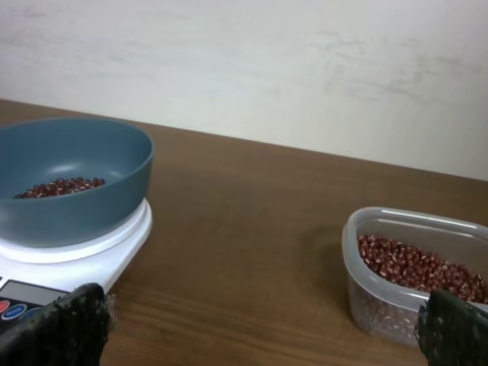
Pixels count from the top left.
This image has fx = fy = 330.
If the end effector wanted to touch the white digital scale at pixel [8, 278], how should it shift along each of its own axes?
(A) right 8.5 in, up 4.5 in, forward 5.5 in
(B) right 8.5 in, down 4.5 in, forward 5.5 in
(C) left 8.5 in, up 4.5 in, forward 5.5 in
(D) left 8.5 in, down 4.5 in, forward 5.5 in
D

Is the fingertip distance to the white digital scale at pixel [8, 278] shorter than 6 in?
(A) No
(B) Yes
A

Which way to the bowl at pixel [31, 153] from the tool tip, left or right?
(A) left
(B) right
A

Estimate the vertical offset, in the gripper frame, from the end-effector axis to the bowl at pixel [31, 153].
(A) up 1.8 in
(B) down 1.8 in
B

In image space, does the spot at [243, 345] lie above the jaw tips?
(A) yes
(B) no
B

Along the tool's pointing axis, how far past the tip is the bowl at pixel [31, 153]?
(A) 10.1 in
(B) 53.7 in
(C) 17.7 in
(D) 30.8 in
A

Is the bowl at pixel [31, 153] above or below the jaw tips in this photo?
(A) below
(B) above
B

